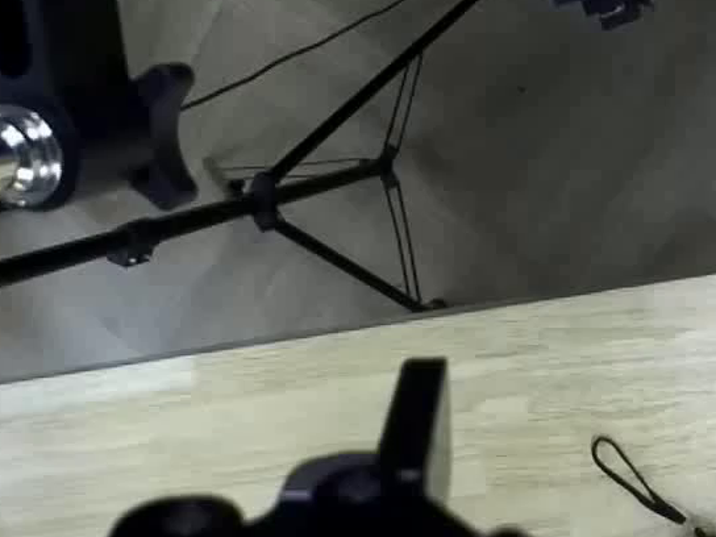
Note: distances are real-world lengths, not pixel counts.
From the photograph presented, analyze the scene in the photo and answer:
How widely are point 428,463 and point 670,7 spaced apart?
4.026 ft

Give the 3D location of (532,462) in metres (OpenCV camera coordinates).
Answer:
(0.127, 0.142, 0.695)

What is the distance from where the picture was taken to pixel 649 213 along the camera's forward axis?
128.0 cm

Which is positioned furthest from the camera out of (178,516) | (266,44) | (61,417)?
(266,44)

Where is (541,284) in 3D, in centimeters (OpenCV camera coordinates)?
(26.1, 2.3, 135.5)

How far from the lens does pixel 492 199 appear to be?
136.3 cm

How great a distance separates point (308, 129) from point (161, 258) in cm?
32.6

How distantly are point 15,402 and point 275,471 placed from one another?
23.4 centimetres

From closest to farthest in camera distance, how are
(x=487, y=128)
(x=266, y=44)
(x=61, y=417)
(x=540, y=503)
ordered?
(x=540, y=503) → (x=61, y=417) → (x=487, y=128) → (x=266, y=44)

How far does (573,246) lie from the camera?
52.31 inches

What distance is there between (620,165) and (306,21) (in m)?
0.50

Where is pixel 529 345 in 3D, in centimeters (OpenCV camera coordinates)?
(12.2, 5.5, 67.8)

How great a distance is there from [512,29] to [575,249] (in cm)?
31.5

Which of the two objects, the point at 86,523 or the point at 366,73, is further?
the point at 366,73

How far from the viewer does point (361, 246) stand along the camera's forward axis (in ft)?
4.79

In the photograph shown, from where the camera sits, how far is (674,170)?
1258mm

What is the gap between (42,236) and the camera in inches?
65.48

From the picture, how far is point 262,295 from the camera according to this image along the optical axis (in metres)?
1.53

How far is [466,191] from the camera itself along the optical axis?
137.7cm

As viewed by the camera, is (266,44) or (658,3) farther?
(266,44)

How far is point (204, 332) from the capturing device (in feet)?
5.20

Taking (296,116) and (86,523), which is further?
(296,116)

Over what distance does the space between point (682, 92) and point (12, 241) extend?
3.580 feet
